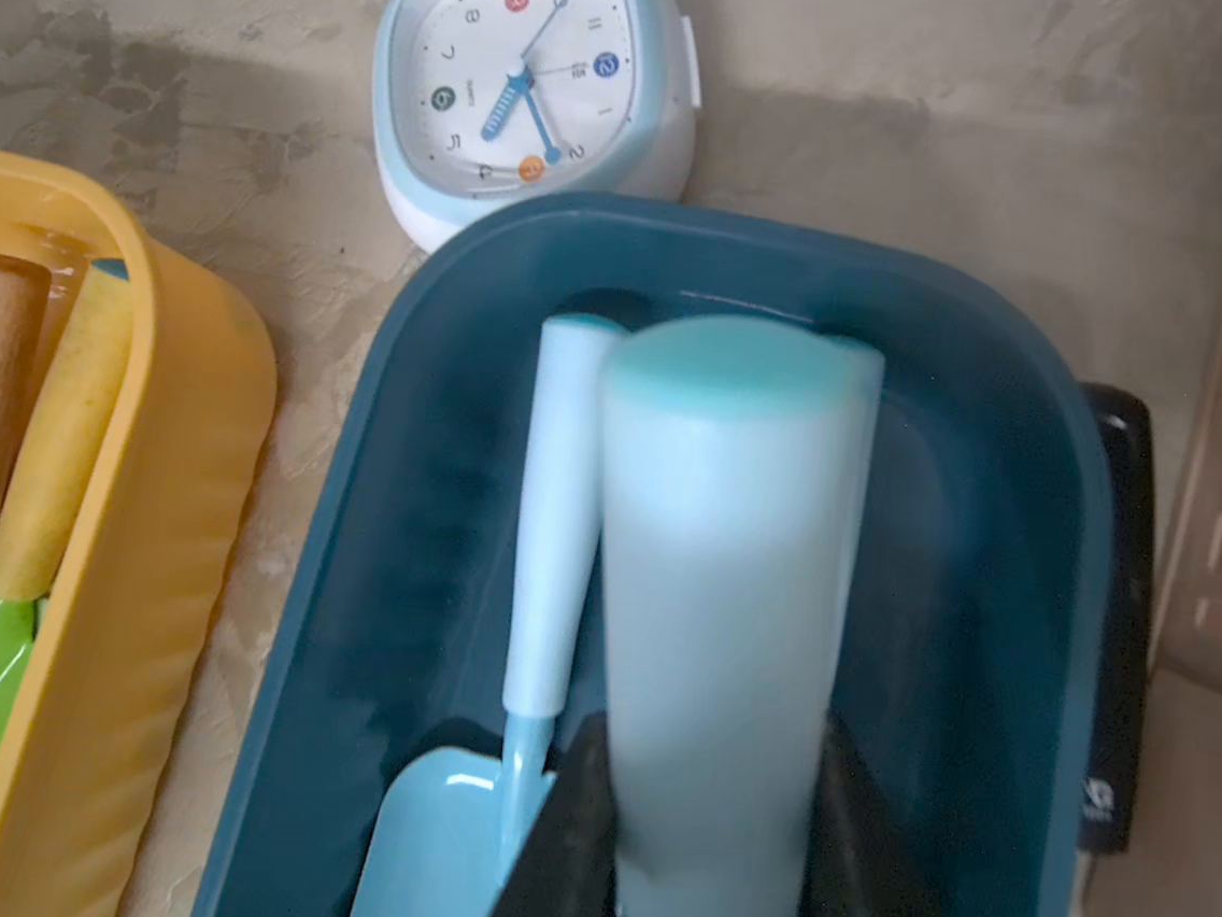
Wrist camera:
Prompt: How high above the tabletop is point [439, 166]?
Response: 30 millimetres.

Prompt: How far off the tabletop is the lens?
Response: 222 millimetres.

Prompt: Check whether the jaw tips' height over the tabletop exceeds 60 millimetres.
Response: Yes.

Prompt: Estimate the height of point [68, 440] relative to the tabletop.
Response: 25 millimetres.

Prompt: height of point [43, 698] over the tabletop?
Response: 64 millimetres.

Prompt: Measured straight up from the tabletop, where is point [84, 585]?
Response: 64 millimetres.

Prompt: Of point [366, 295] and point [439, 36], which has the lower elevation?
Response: Point [366, 295].

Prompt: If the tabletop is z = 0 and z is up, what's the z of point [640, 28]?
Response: 35 millimetres.

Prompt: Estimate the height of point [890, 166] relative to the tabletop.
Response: 0 millimetres.

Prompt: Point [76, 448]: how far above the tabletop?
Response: 23 millimetres.

